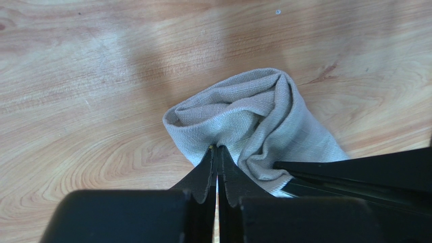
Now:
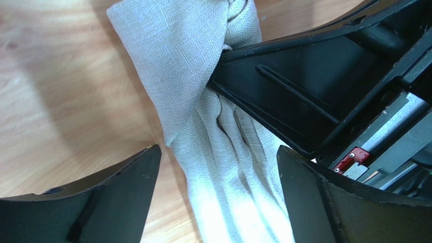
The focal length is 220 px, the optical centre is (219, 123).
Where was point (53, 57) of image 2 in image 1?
[39, 41]
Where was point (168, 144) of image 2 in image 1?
moved
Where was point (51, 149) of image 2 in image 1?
[38, 131]
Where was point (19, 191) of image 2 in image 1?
[8, 166]
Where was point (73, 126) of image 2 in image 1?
[59, 111]
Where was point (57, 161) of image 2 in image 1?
[43, 143]
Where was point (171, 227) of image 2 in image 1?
hidden
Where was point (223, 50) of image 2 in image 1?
moved
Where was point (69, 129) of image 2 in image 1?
[55, 114]
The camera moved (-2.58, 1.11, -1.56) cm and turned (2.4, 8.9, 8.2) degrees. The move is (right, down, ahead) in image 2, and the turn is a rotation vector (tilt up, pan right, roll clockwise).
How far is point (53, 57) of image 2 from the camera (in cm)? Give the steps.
In image 1: (39, 41)
Lens distortion: small
Without the rotation = (39, 41) rotated by (-2.4, -8.9, -8.2) degrees = (-35, 72)
Shift in x = -35 - 53 = -88 px
Pixels from centre = -35 - 219 = -254 px
Depth = (focal length * move right - pixels from centre * move ahead) / shift = (220 * (-2.58) - (-254) * (-1.56)) / (-88) = (-567.6 - 396.24) / (-88) = -963.84 / (-88) = 11.0 cm
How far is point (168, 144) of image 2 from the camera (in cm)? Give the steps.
In image 1: it moved, so can't triangulate
Estimated depth ≈ 14.8 cm
